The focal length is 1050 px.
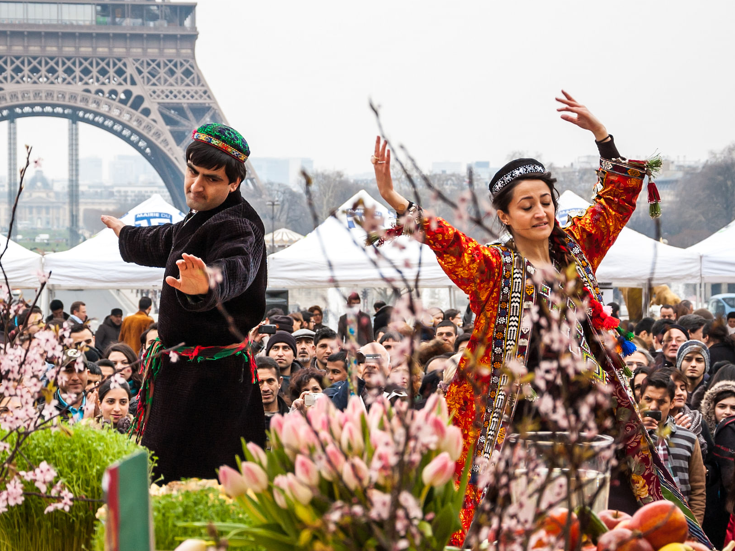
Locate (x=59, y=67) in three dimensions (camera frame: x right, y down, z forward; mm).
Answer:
(-13072, -8842, 44647)

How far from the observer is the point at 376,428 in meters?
1.24

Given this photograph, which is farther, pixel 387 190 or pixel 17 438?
pixel 387 190

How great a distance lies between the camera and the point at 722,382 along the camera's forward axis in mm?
5766

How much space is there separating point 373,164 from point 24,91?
4320 cm

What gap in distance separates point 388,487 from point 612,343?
0.30 meters

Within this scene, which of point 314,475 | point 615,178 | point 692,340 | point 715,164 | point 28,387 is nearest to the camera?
point 314,475

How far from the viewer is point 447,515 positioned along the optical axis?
1.31 metres

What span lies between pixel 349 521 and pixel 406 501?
108 millimetres

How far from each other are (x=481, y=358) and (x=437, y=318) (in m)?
7.70

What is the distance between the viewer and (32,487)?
6.21 feet

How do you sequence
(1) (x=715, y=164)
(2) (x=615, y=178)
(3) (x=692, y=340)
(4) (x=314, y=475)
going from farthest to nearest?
1. (1) (x=715, y=164)
2. (3) (x=692, y=340)
3. (2) (x=615, y=178)
4. (4) (x=314, y=475)

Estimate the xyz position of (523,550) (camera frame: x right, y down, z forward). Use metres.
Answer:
(0.15, 0.27, 1.02)

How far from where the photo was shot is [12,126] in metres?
79.0

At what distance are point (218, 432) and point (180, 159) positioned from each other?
3669cm

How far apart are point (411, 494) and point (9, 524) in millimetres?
1130

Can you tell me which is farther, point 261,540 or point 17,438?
point 17,438

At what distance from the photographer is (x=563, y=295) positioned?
1.23 m

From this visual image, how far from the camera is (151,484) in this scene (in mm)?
1952

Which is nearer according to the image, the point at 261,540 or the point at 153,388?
the point at 261,540

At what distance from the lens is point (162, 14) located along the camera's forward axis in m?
45.8

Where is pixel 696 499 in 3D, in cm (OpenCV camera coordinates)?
(146, 100, 466)

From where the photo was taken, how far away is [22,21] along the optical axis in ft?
170
